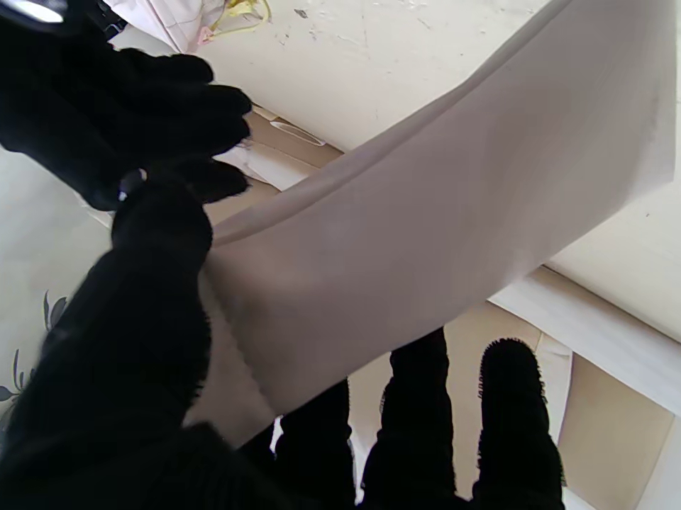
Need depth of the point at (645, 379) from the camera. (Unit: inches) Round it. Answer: 15 inches.
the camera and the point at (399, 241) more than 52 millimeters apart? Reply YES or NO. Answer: YES.
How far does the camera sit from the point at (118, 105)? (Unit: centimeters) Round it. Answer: 16 centimeters.
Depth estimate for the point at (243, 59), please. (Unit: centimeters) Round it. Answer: 59 centimeters.
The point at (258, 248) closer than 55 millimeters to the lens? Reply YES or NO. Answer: NO.
